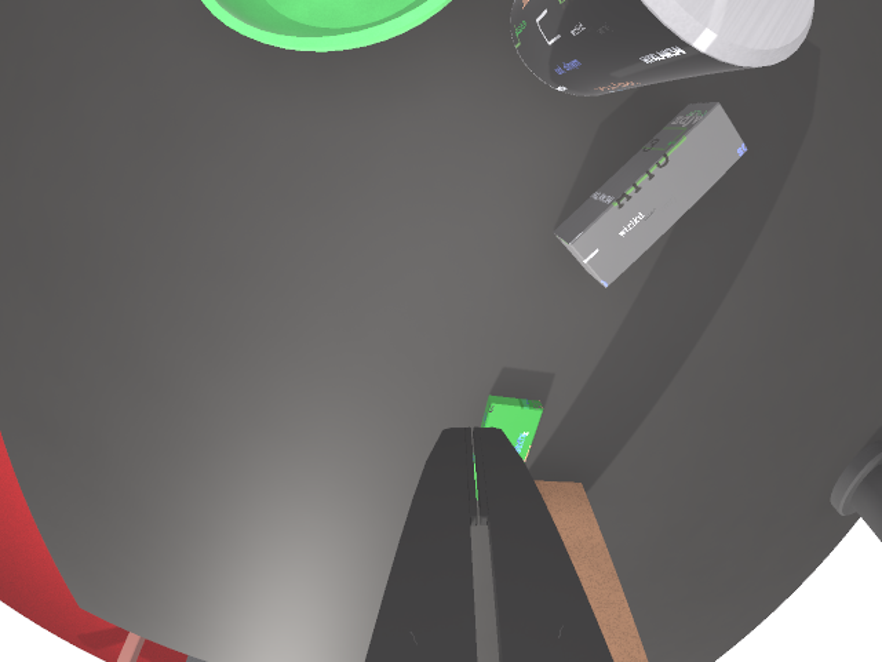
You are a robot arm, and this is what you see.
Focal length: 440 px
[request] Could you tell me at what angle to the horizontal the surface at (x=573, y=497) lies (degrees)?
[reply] 90°.
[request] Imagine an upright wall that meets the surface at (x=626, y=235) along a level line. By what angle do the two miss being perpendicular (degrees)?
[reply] 0°.
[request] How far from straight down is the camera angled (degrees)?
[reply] 24°.
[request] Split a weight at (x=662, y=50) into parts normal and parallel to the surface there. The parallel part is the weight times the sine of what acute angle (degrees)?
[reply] 90°.
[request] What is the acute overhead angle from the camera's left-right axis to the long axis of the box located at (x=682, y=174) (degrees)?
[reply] 45°.
